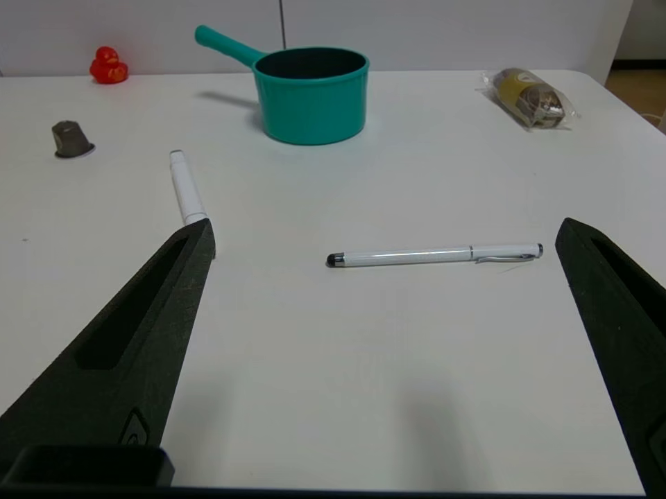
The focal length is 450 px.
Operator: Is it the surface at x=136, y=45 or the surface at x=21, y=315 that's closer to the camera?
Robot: The surface at x=21, y=315 is closer to the camera.
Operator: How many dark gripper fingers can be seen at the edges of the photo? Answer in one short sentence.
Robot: There are two dark gripper fingers.
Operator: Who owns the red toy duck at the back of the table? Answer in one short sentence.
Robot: I can't tell from the photo who owns it.
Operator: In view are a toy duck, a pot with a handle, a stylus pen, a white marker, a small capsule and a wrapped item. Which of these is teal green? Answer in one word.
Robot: Pot
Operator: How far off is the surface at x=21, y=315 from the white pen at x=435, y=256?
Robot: I get 10.4 inches.
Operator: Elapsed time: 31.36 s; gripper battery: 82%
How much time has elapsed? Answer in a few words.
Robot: 31.36 s
